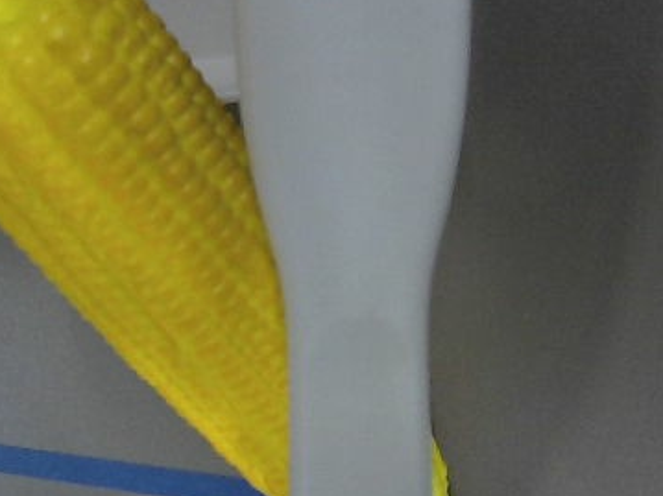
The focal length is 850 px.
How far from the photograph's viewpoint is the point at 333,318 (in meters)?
0.12

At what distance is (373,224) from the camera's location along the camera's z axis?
0.12 metres

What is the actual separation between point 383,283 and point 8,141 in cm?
5.5

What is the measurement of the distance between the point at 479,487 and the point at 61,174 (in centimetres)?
15.8

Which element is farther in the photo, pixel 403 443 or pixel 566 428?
pixel 566 428

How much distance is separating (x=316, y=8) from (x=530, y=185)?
11.1cm

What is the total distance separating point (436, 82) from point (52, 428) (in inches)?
8.10

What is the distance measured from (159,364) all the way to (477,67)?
0.11m

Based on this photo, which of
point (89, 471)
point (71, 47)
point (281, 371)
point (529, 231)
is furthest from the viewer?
point (89, 471)

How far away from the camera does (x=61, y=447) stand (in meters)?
0.28

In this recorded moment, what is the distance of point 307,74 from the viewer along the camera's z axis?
0.374 feet

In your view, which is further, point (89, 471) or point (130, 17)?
point (89, 471)

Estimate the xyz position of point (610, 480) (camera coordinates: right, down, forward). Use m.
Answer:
(0.070, 0.059, 0.222)

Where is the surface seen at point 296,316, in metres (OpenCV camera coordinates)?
(-0.005, 0.010, 0.122)

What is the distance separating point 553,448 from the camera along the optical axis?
0.23m

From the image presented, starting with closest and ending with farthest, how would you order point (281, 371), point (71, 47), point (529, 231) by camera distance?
point (71, 47) < point (281, 371) < point (529, 231)

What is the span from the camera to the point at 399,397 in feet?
0.40

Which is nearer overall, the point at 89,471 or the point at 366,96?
the point at 366,96

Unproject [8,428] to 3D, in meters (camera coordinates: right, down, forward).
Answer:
(-0.107, 0.060, 0.280)

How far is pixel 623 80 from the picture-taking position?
19.7cm

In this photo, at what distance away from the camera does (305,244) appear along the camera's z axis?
120mm

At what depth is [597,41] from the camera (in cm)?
19.7

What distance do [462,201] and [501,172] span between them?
1.2 centimetres
